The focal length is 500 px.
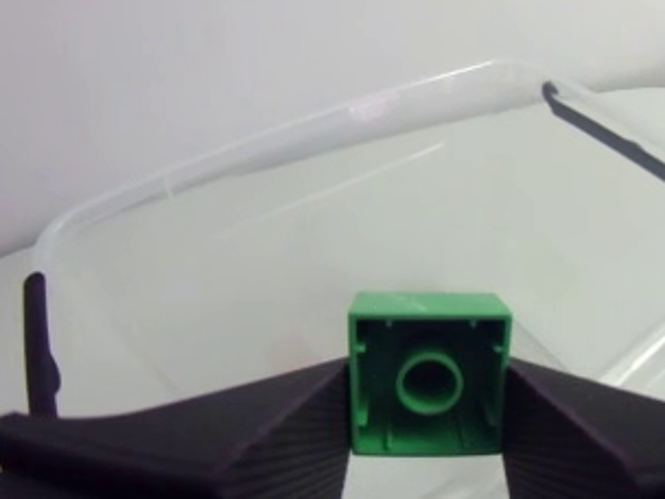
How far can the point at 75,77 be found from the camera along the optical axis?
0.414m

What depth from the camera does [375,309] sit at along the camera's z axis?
0.308ft

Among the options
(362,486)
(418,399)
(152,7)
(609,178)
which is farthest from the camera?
(152,7)

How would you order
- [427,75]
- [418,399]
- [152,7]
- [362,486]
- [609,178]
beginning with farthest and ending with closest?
1. [427,75]
2. [152,7]
3. [362,486]
4. [609,178]
5. [418,399]

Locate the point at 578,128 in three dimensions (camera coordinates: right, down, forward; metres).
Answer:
(0.133, -0.067, 0.241)

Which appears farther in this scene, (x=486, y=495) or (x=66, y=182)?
(x=66, y=182)

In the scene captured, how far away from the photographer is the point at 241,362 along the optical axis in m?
0.289

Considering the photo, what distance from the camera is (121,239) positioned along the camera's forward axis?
218 mm

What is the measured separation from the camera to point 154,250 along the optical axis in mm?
229

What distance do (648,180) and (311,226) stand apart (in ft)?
0.586

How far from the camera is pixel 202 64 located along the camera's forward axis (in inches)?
17.69

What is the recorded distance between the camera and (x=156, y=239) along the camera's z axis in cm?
22.7

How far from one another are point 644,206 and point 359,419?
20.4 cm

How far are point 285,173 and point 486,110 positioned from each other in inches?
5.01

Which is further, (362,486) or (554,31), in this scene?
(554,31)

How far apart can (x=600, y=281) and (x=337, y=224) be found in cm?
22.9

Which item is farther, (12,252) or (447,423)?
(12,252)

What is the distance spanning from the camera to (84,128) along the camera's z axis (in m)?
0.449

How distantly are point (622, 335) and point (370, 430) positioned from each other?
0.979 feet

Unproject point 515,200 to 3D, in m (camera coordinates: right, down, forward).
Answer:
(0.120, -0.033, 0.310)

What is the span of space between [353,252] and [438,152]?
7.7 centimetres

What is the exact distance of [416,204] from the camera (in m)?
0.290

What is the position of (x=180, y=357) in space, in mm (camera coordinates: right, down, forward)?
(-86, 60, 264)
